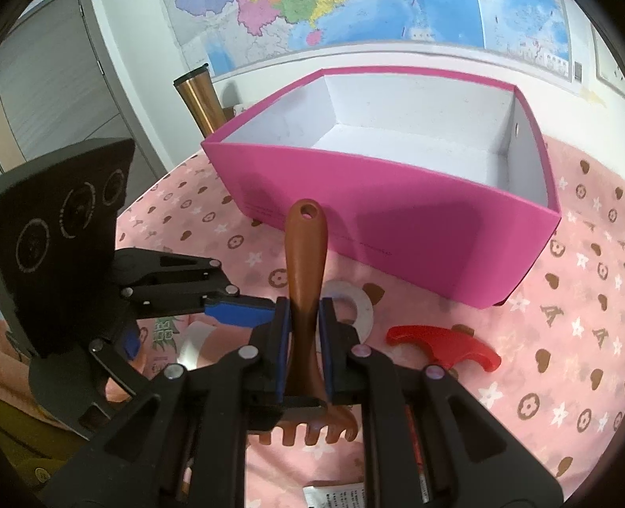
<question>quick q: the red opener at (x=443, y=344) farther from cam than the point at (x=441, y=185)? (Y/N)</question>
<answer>Y</answer>
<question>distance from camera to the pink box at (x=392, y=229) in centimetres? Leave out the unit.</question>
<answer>14.7</answer>
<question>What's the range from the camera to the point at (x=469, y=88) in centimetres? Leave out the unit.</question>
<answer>20.0</answer>
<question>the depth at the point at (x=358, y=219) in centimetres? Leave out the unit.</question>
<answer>16.0</answer>
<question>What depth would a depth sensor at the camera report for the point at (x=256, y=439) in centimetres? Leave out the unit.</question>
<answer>12.4</answer>
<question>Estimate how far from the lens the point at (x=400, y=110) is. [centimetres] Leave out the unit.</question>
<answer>28.6</answer>
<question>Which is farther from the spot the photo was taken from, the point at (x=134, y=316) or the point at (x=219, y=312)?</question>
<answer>point at (x=219, y=312)</answer>
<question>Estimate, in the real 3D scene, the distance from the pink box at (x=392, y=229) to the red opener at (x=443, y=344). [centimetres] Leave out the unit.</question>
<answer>8.3</answer>
